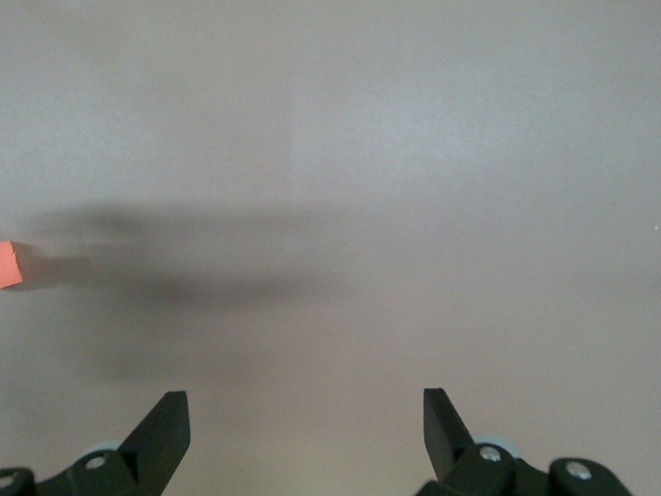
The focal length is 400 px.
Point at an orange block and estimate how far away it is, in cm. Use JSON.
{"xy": [10, 273], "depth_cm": 58.3}
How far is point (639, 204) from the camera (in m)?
0.536
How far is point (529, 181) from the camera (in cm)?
53.7
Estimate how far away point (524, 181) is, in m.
0.537
